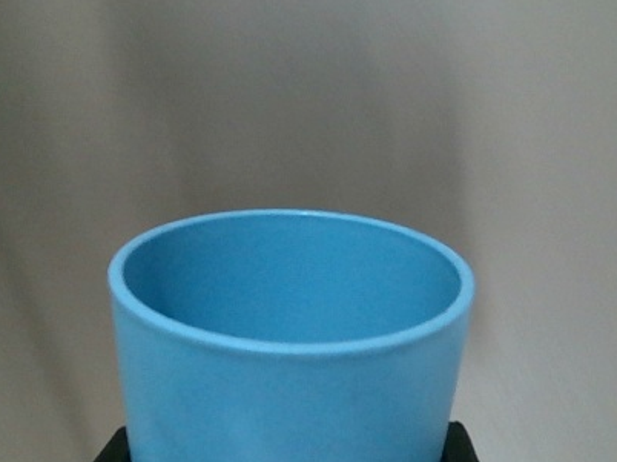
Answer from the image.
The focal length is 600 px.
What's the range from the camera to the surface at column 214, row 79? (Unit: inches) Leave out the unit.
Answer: 9
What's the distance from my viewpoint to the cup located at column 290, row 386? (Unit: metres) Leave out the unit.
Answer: 0.09
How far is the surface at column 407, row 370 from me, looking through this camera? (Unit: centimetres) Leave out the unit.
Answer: 10
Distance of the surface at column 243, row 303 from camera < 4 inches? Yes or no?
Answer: no
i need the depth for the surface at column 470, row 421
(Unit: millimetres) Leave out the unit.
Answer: 211
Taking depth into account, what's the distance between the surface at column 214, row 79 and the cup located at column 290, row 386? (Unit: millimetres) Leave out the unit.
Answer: 161
